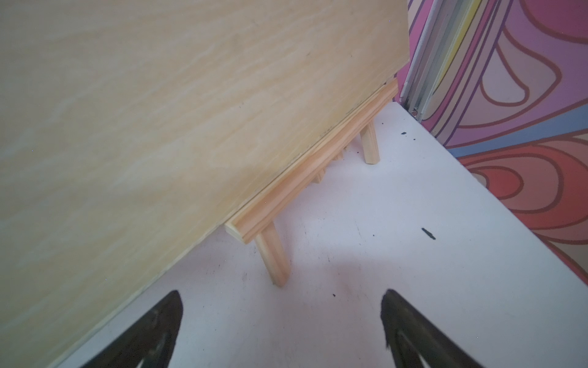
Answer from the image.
How far forward along the gripper's axis does the large pale wooden board at column 164, row 102 sit relative to the gripper's fingertips? Tell me briefly.
=> Still 1.2 inches.
How far left/right must the TCP travel to sit in line with the large pale wooden board at column 164, row 102? Tell me briefly.
=> Just about 2.1 inches left.
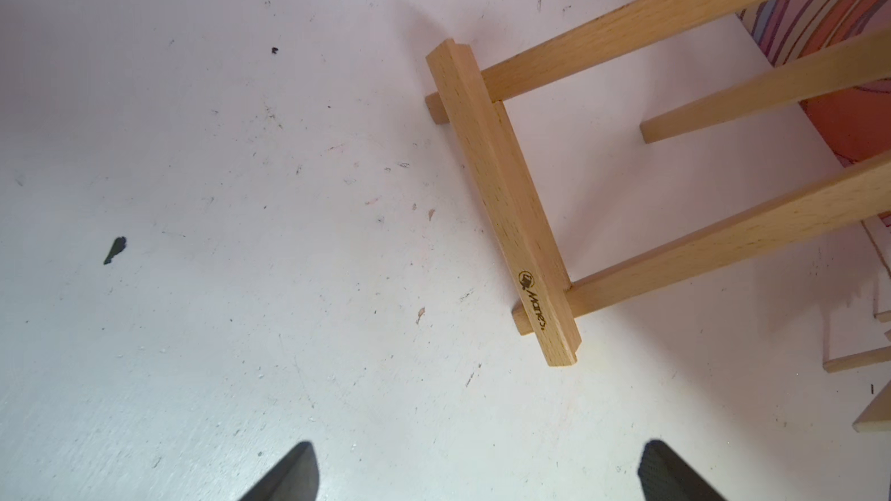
How far forward along the gripper's axis does the stouter easel at column 467, row 102 sit relative to the gripper's fingertips? Tell me briefly.
=> Still 6.4 inches.
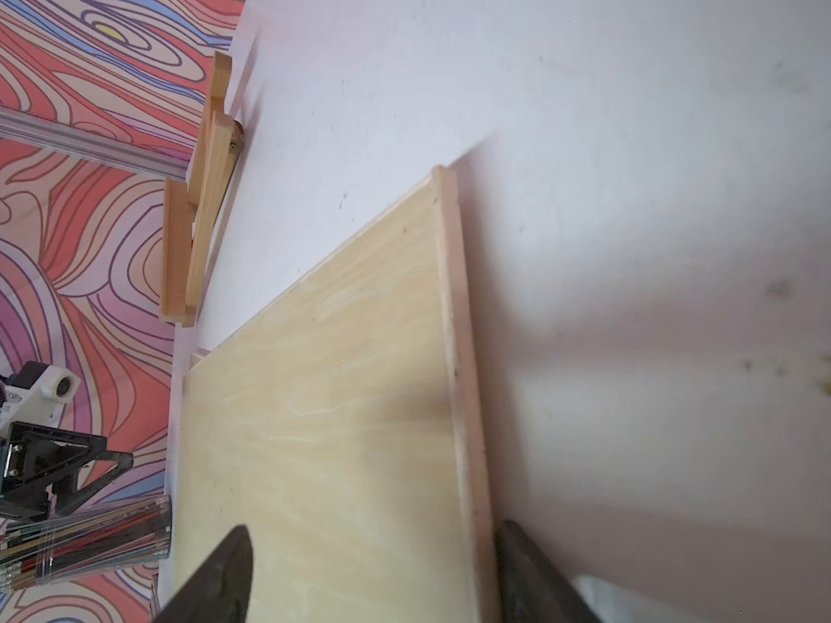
How far forward along the gripper's axis does the large pale wooden board at column 334, row 451 sit relative to the gripper's fingertips? Tell me briefly.
=> Still 2.0 inches.
